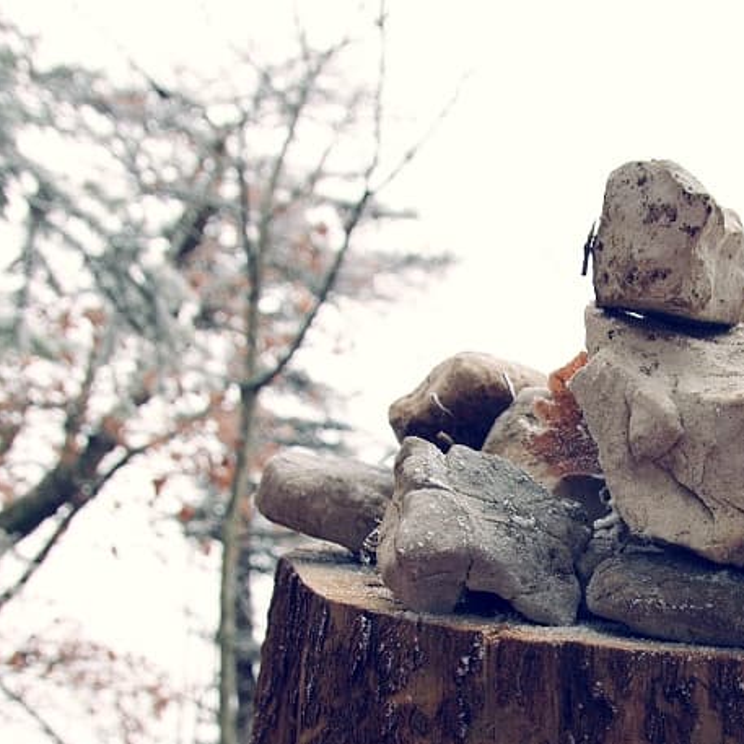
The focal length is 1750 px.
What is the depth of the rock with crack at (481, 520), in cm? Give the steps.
Opposite edges: (381, 520), (579, 555)
Real span ≈ 9.4 cm
Span in the image = √((579 - 381)² + (555 - 520)²) = 201 px
Distance from the camera = focal length × real span / span in the image = 1750 × 9.4 / 201 = 81.8 cm
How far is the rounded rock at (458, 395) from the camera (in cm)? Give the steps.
Opposite edges: (388, 420), (547, 375)
Real span ≈ 9.2 cm
Span in the image = √((547 - 388)² + (420 - 375)²) = 165 px
Distance from the camera = focal length × real span / span in the image = 1750 × 9.2 / 165 = 97.6 cm
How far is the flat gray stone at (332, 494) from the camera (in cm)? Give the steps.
Opposite edges: (261, 472), (383, 514)
Real span ≈ 7.1 cm
Span in the image = √((383 - 261)² + (514 - 472)²) = 129 px
Distance from the camera = focal length × real span / span in the image = 1750 × 7.1 / 129 = 96.3 cm
